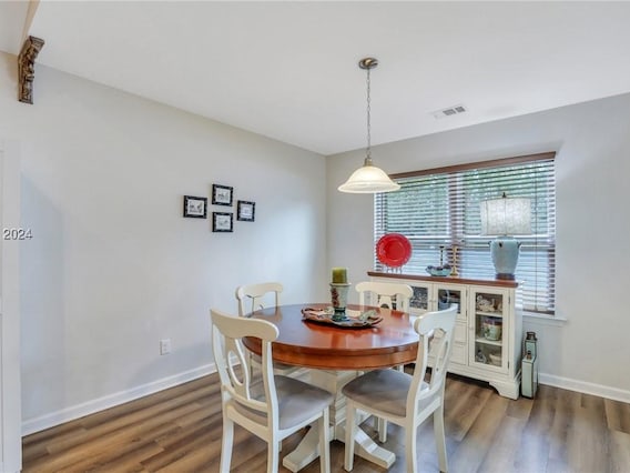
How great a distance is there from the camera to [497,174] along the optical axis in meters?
3.28

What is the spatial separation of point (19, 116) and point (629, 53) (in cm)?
379

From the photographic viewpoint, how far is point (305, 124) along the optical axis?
3.35 m

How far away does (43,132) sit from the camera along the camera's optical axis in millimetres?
2133

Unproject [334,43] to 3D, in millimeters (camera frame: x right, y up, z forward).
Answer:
(109, 1120, 1967)

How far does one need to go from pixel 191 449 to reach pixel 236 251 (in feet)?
5.81

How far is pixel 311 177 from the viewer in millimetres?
4295

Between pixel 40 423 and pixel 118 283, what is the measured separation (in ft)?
3.18

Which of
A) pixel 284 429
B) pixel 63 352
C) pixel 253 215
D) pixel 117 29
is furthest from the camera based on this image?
pixel 253 215

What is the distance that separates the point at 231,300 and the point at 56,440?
1610 millimetres

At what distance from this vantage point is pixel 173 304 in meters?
2.82

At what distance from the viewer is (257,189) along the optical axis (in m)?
3.57

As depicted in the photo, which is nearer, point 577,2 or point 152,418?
point 577,2

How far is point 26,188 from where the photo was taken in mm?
2064

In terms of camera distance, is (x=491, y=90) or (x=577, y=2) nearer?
(x=577, y=2)

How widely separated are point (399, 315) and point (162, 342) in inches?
75.5

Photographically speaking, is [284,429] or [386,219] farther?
[386,219]

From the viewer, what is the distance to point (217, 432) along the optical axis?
213 cm

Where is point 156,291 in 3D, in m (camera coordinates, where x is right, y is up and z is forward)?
(-1.30, -0.45, 2.70)

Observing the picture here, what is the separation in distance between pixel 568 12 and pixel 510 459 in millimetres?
2385

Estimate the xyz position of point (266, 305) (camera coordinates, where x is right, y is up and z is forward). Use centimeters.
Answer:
(-53, -75, 361)

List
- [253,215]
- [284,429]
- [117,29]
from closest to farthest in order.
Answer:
[284,429] < [117,29] < [253,215]

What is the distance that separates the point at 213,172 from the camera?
10.3ft
